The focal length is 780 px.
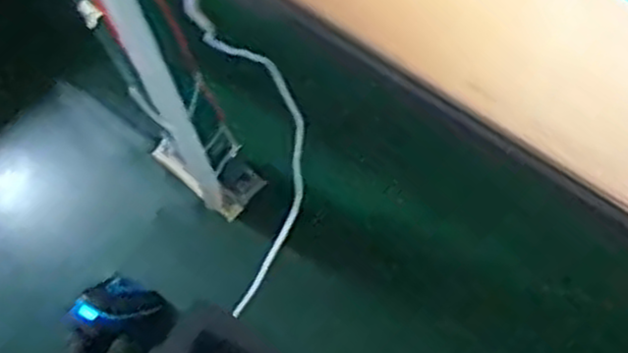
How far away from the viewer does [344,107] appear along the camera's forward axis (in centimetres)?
67.0

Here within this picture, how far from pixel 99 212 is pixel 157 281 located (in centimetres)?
9.7

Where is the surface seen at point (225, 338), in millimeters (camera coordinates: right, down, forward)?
(-66, 123, 595)

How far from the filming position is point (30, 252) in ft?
2.740

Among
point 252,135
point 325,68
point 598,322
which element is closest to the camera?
point 598,322

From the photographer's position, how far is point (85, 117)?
0.909 m

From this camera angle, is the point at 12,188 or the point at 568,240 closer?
the point at 568,240

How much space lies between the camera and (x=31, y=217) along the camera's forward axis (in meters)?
0.856

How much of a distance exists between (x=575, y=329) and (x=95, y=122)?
23.03 inches

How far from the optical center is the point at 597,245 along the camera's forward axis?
568 millimetres

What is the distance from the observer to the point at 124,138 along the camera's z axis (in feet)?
2.948

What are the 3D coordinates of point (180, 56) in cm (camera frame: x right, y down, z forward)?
(-11.1, -10.1, 66.3)

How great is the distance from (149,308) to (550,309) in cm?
38.7

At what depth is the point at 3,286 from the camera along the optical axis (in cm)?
81.9

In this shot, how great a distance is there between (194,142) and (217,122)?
42mm

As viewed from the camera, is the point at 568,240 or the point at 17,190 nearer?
the point at 568,240

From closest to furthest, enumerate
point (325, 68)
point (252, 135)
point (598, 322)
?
point (598, 322), point (325, 68), point (252, 135)

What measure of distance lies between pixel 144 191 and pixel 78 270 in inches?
4.38

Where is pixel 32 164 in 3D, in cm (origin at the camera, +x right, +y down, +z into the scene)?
(-31.0, -1.3, 88.5)

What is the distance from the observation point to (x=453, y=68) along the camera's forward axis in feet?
1.571

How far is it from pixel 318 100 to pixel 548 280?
243 millimetres

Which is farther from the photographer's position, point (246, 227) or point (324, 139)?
point (246, 227)

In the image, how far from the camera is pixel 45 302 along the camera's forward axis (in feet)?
2.632
